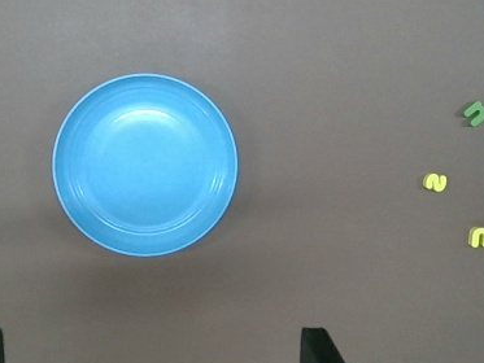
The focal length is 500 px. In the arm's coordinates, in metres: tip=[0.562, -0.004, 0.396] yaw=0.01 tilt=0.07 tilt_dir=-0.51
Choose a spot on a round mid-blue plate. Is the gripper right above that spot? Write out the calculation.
Round mid-blue plate: pixel (145, 147)
Where the gripper would land: (154, 161)
Error right in the image ≈ -0.008 m
Error up in the image ≈ 0.017 m
Image right, in the arm's axes = (cos(yaw), sin(yaw)) = (cos(0.01), sin(0.01)) = (1.000, 0.010)
Image up, in the arm's axes = (-sin(yaw), cos(yaw)) = (-0.010, 1.000)
Move = error right × image right + error up × image up = -0.008 × (1.000, 0.010) + 0.017 × (-0.010, 1.000) = (-0.008, 0.017) m
Target = tip + move = (0.562, -0.004) + (-0.008, 0.017) = (0.554, 0.013) m
Length of the move = √((-0.008)² + 0.017²) = 0.019 m
Lined up (within 0.02 m)? 0.019 < 0.02, so yes
